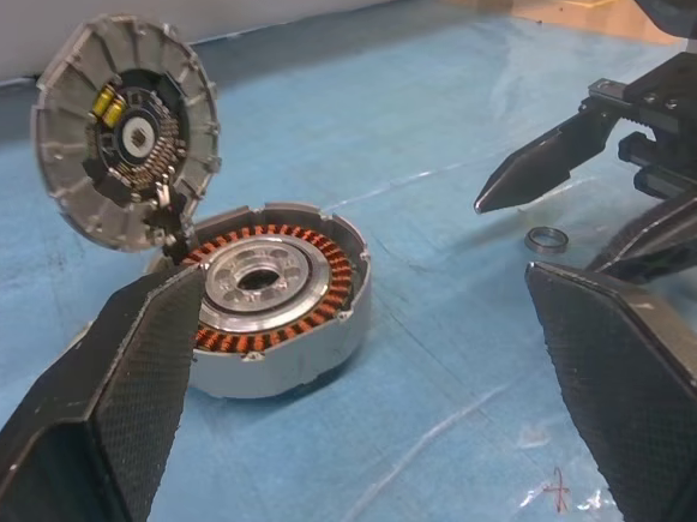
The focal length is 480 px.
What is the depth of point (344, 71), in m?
0.486
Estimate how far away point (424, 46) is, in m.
0.532
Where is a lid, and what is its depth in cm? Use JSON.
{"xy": [127, 129], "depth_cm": 17.8}
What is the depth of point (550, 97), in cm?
37.3
